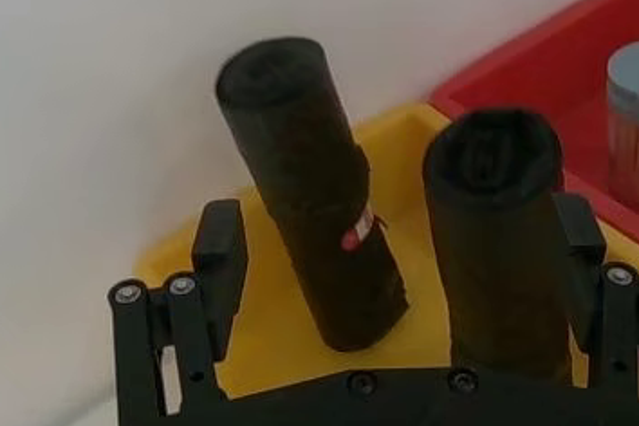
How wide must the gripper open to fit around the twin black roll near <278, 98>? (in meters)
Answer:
0.044
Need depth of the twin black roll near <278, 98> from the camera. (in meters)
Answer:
0.255
